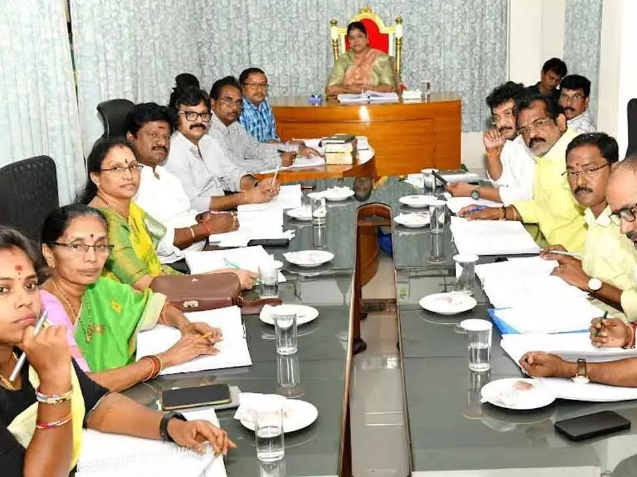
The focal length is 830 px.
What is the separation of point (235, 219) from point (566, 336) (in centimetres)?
159

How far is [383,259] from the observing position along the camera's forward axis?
540 cm

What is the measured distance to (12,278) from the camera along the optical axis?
1.53 meters

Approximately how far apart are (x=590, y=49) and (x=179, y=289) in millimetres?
4827

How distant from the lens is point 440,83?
8.15 meters

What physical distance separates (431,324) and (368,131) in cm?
405

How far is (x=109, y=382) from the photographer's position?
189 cm

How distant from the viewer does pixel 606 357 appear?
187 cm

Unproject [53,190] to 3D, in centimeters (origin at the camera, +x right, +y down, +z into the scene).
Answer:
(-94, -17, 294)

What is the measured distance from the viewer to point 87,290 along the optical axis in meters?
2.19

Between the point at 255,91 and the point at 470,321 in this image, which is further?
the point at 255,91

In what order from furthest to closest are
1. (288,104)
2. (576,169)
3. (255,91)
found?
(288,104)
(255,91)
(576,169)

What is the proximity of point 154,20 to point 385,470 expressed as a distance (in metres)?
4.26

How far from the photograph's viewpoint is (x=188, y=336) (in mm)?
2080

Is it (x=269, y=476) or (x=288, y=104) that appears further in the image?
(x=288, y=104)

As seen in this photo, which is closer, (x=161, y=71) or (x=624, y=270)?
(x=624, y=270)

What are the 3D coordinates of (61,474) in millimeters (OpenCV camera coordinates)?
(-462, 424, 1493)

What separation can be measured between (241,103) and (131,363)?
2827 millimetres

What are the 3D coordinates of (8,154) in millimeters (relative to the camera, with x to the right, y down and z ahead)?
(-1297, -354, 3480)

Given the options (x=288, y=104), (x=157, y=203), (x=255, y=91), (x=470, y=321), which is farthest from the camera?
(x=288, y=104)

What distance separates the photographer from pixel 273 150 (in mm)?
5034

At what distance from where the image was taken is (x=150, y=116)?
3.37 metres

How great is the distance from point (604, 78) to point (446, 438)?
4600 millimetres
